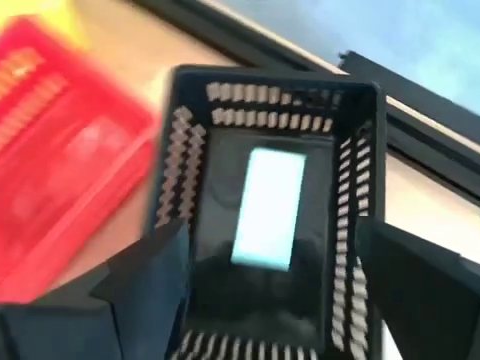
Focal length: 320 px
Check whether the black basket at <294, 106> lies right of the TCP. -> Yes.
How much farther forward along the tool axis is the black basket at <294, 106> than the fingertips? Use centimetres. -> 11.2 centimeters.
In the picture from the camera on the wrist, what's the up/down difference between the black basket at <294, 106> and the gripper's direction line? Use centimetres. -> 2.6 centimeters up.
